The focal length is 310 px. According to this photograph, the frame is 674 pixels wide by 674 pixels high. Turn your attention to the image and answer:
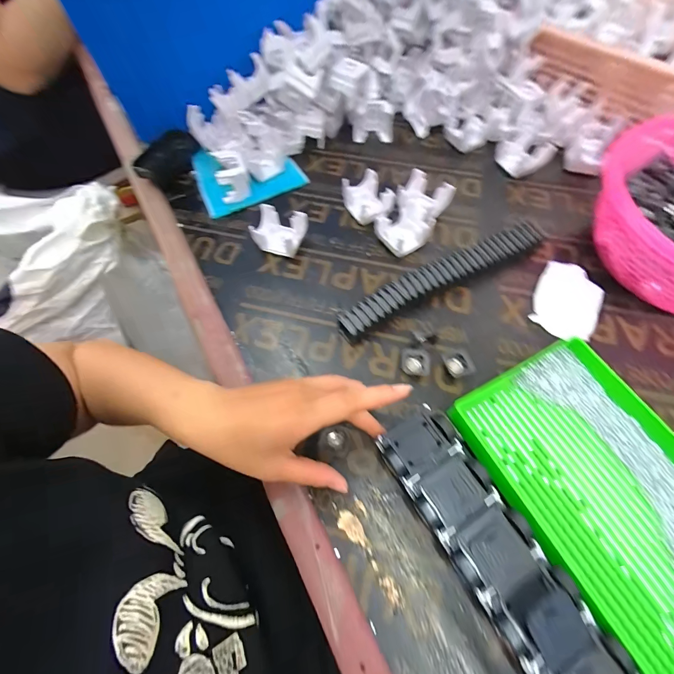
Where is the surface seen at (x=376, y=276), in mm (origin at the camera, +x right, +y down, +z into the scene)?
(49, -76, 391)

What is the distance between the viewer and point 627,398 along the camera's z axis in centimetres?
29.2

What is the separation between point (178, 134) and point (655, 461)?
69.4 centimetres

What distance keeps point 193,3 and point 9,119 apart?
728 millimetres

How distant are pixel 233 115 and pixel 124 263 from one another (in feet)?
1.12

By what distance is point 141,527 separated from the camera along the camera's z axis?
0.22 meters

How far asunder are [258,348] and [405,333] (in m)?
0.17

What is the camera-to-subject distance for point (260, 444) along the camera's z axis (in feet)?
0.73

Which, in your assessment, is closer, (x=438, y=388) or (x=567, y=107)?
(x=438, y=388)

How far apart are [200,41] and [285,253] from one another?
0.28 meters

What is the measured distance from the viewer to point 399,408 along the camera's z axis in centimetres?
31.8

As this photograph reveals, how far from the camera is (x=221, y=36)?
0.39 m

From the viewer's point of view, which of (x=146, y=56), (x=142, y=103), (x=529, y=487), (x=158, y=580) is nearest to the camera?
(x=158, y=580)

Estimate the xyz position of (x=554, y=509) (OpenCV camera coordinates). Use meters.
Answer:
(0.183, 0.145, 0.263)

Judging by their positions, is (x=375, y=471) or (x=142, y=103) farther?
(x=142, y=103)

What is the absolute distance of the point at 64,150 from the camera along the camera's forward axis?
0.75 m

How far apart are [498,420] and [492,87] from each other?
0.53 m

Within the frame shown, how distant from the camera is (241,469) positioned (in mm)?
231

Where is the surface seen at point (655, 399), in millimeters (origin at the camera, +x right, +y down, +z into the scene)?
(315, 62, 310)

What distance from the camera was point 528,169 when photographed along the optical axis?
44.6cm

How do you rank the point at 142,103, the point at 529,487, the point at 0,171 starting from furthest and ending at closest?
1. the point at 0,171
2. the point at 142,103
3. the point at 529,487

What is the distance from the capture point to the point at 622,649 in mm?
204
